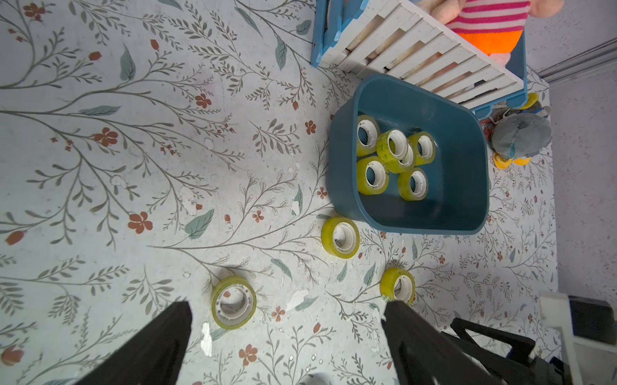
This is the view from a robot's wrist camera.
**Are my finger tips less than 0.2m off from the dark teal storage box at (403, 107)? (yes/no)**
No.

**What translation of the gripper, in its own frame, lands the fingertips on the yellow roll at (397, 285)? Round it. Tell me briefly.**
Move the gripper 0.16m right, 0.18m down and 0.17m forward.

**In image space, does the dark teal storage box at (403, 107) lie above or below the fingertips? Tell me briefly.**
In the photo, the dark teal storage box at (403, 107) is above the fingertips.

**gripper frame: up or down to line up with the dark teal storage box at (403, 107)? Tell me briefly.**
The gripper should go up.

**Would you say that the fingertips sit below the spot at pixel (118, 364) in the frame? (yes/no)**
No.

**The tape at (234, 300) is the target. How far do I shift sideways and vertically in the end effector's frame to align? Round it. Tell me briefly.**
Move the gripper 0.06m left and 0.11m down.

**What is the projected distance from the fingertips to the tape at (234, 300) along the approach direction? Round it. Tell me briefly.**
0.09m or so.

